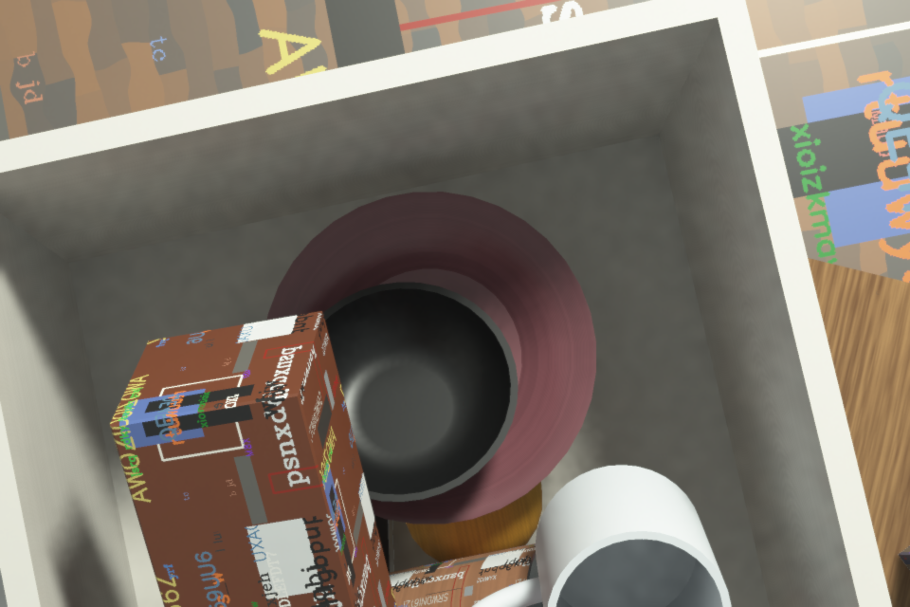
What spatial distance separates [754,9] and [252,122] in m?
0.317

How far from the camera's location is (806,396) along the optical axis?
0.738m

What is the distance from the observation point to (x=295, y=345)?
2.424 ft

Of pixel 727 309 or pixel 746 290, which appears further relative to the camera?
pixel 727 309

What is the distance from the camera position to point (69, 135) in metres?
0.744

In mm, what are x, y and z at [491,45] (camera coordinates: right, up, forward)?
(13, 93, 747)

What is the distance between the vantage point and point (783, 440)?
806 millimetres

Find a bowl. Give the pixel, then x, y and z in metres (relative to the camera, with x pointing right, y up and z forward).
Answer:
(421,386), at (-0.014, -0.035, 0.877)

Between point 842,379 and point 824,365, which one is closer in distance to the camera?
point 824,365

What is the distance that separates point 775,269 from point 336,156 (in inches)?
7.82

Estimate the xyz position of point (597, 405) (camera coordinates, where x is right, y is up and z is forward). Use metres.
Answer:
(0.065, -0.046, 0.950)

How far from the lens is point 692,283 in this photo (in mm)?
956

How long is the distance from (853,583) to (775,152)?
15.4 cm

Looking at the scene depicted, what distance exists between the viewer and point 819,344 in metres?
0.735

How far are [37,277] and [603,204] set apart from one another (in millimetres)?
262

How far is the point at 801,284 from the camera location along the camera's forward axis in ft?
2.421

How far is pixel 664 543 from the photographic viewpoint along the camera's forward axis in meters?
0.828

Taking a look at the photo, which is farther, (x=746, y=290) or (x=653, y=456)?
(x=653, y=456)
